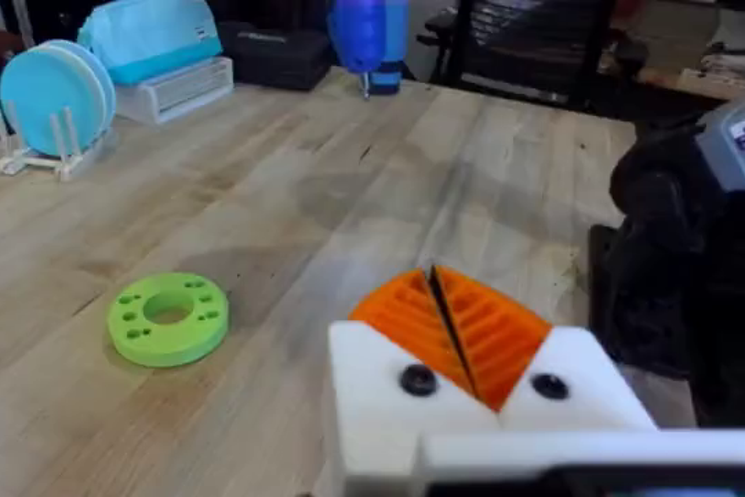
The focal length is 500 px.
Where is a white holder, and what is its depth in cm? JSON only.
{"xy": [18, 158], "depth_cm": 58.7}
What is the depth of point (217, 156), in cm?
64.6
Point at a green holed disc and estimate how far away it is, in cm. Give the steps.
Position in the image: (169, 311)
Opposite edges: (108, 319), (228, 319)
Apparent span = 228 − 108 = 120 px
Actual span ≈ 8.9 cm
Depth = focal length × actual span / apparent span = 500 × 8.9 / 120 = 37.1 cm
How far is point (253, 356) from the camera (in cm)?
37.9
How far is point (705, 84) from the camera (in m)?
1.364
